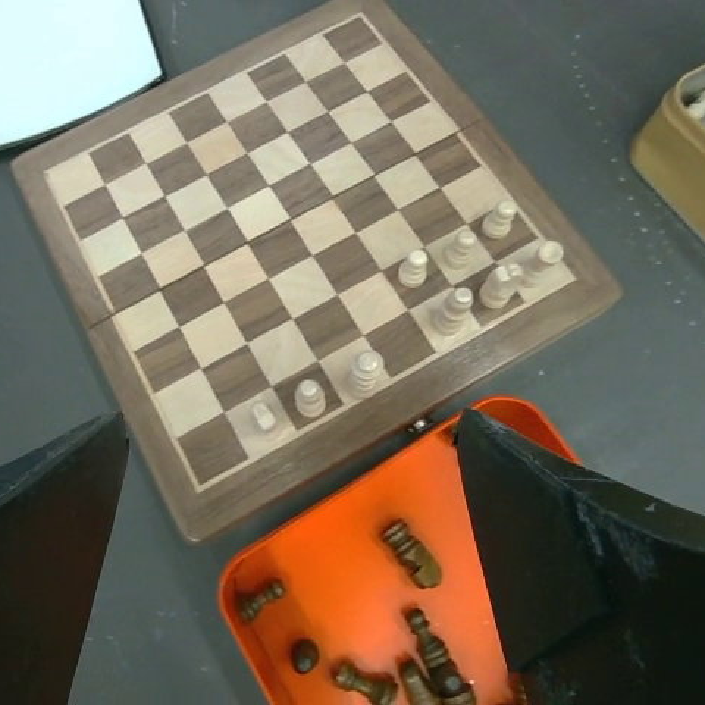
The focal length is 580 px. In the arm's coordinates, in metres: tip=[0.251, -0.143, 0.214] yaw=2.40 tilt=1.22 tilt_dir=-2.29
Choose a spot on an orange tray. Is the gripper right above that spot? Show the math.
Orange tray: at (347, 598)
Where the gripper would land: (317, 502)
Gap right in the picture: about 0.015 m
Gap up in the picture: about -0.051 m
Picture right, in the arm's axes = (cos(yaw), sin(yaw)) = (cos(2.40), sin(2.40)) = (-0.737, 0.675)
Picture up, in the arm's axes = (-sin(yaw), cos(yaw)) = (-0.675, -0.737)
Move = gap right * picture right + gap up * picture up = 0.015 * (-0.737, 0.675) + (-0.051) * (-0.675, -0.737) = (0.023, 0.048) m
Goal = tip + move = (0.251, -0.143) + (0.023, 0.048) = (0.274, -0.095) m
Length of the move = sqrt(0.023^2 + 0.048^2) = 0.053 m
Lined up (within 0.02 m)? 0.053 >= 0.02, so no
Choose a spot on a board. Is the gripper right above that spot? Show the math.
Board: at (229, 221)
Where the gripper would land: (317, 502)
Gap right in the picture: about -0.052 m
Gap up in the picture: about 0.171 m
Picture right, in the arm's axes = (cos(yaw), sin(yaw)) = (cos(2.40), sin(2.40)) = (-0.737, 0.675)
Picture up, in the arm's axes = (-sin(yaw), cos(yaw)) = (-0.675, -0.737)
Move = gap right * picture right + gap up * picture up = -0.052 * (-0.737, 0.675) + 0.171 * (-0.675, -0.737) = (-0.077, -0.161) m
Goal = tip + move = (0.251, -0.143) + (-0.077, -0.161) = (0.174, -0.304) m
Length of the move = sqrt((-0.077)^2 + (-0.161)^2) = 0.178 m
Lined up (within 0.02 m)? 0.178 >= 0.02, so no
